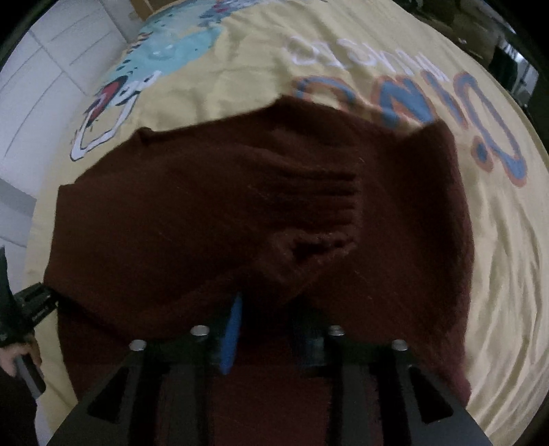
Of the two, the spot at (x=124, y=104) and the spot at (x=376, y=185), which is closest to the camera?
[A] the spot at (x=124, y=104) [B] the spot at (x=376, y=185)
[B]
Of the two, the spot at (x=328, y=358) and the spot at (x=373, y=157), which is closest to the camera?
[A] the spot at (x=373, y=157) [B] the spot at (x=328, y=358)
[B]
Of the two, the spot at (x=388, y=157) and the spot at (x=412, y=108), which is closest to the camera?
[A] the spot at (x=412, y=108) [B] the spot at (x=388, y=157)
[B]
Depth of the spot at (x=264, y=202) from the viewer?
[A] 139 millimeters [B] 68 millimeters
[A]
